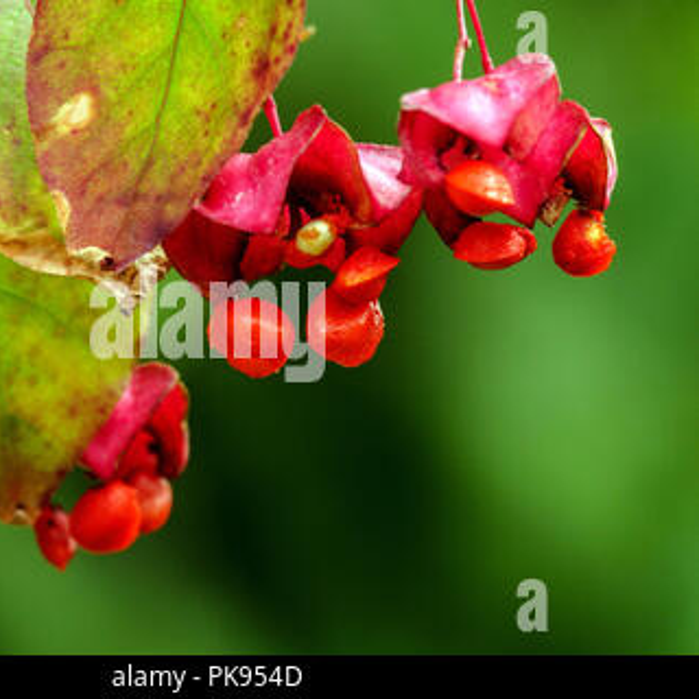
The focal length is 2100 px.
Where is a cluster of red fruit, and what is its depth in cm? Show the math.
Location: (125, 472)
Edges: (64, 569), (178, 378)
Size in the image = √((178 − 64)² + (569 − 378)²) = 222 px
Physical size ≈ 1.7 cm
Distance from the camera = focal length × physical size ÷ size in the image = 2100 × 1.7 ÷ 222 = 16.1 cm
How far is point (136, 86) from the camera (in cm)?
12.3
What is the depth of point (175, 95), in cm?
12.3
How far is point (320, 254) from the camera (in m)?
0.13
